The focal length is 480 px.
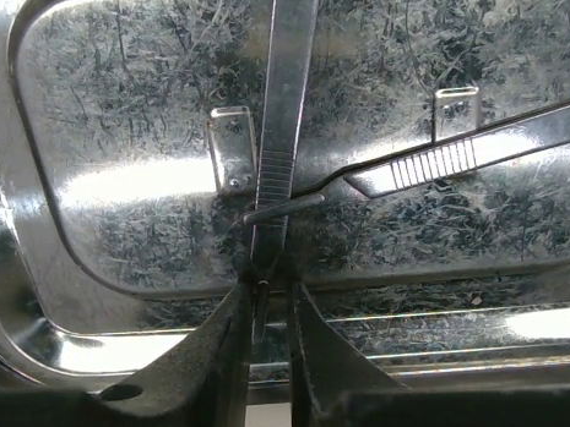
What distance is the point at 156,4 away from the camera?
0.379ft

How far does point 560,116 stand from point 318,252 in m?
0.075

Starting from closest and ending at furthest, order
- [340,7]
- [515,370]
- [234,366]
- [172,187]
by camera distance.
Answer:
[234,366]
[340,7]
[172,187]
[515,370]

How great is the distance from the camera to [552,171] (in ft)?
0.424

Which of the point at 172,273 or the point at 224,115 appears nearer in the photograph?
the point at 224,115

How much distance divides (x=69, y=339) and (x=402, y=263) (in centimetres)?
11.0

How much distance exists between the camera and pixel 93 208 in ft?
0.453

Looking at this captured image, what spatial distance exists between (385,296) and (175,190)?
71 millimetres

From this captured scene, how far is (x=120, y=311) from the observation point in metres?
0.152

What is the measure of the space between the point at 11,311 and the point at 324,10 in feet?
0.433

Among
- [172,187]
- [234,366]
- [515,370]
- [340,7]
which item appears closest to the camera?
[234,366]

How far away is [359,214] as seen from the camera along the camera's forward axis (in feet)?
0.447

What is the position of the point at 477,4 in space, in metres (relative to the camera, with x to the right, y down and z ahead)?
(0.047, -0.051, 0.113)

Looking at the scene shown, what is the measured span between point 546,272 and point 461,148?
5.0 cm

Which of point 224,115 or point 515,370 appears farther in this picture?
point 515,370

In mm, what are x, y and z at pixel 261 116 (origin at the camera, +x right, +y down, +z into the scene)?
(-6, -25, 126)

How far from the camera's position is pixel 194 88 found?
12.3 cm

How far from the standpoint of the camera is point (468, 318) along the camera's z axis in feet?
0.491

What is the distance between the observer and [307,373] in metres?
0.080

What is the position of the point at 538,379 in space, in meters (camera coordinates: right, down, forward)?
(0.083, 0.055, 0.154)

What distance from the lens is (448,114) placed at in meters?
0.124

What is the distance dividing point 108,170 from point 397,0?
0.288 feet

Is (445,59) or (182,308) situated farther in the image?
(182,308)
